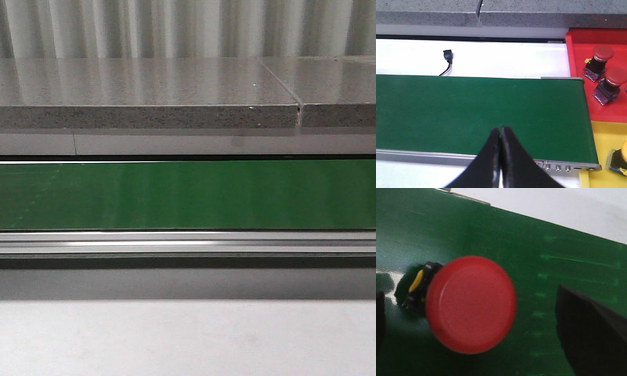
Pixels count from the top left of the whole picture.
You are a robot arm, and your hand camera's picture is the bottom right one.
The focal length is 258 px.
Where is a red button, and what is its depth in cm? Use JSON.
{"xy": [471, 304], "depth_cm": 10.8}
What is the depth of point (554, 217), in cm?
29.8
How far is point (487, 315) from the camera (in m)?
0.110
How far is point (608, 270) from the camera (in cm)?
22.3
